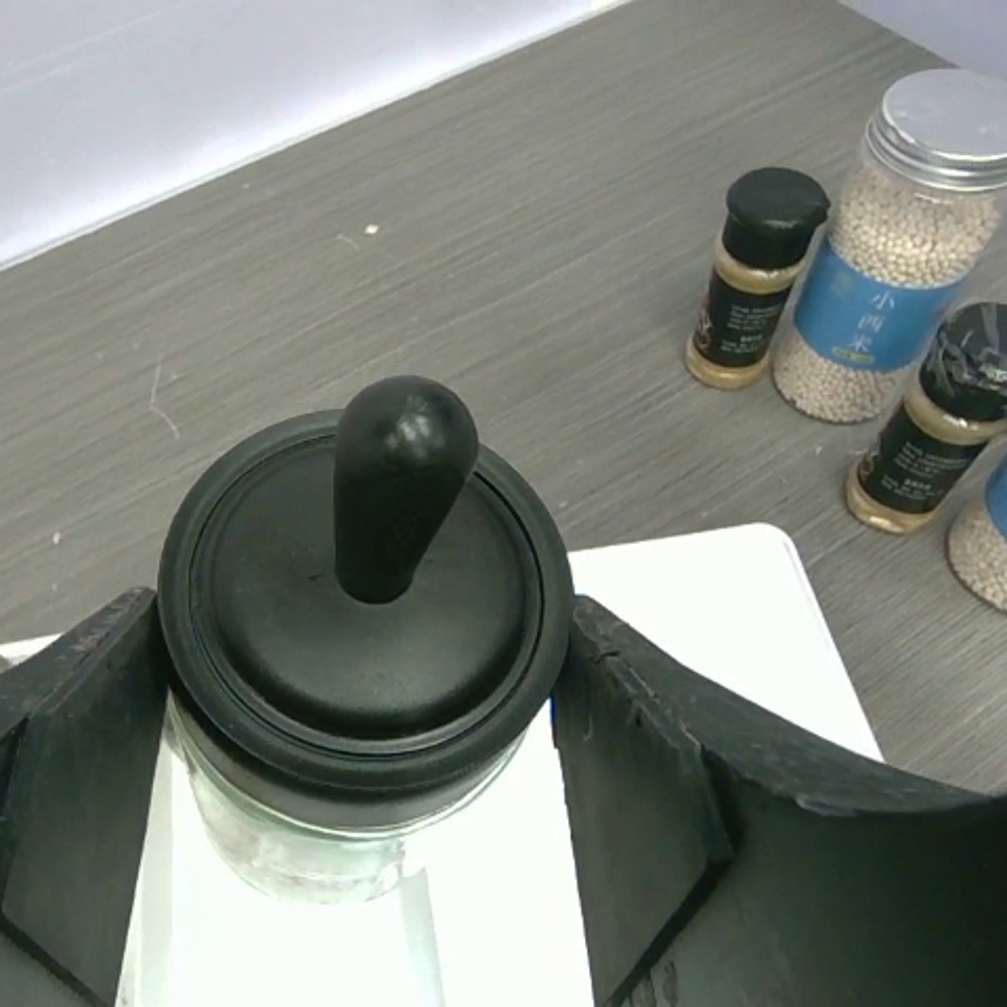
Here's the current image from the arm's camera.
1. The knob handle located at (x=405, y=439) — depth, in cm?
9.9 centimetres
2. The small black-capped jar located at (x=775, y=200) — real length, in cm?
10.5 centimetres
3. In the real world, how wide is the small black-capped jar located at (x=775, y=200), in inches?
1.4 inches
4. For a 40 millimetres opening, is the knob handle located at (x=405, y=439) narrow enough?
yes
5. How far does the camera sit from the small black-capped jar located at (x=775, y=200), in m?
0.380 metres
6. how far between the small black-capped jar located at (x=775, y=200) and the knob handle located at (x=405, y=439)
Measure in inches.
13.7 inches
